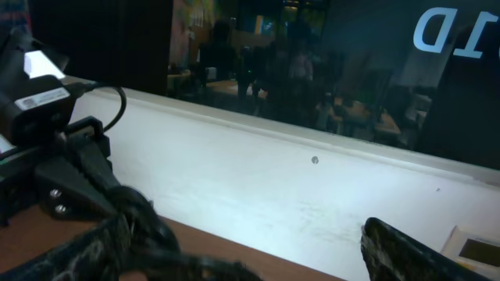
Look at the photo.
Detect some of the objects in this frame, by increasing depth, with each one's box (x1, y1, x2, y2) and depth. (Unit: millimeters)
1. glass window: [168, 0, 500, 169], 557 mm
2. white electronic device: [441, 226, 500, 281], 567 mm

